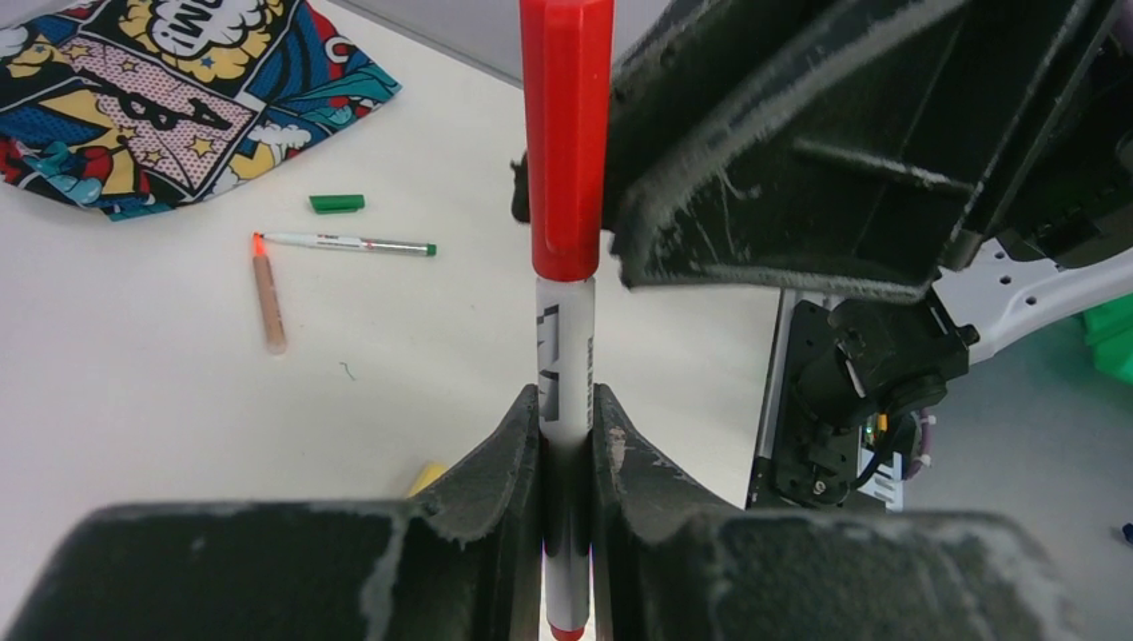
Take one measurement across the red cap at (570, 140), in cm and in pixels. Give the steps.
Actual size: about 1.1 cm
Opposite edges: (528, 140), (605, 140)
Size in the image = 605 - 528 = 77 px
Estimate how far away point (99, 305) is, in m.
0.383
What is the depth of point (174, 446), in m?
0.352
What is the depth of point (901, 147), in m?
0.112
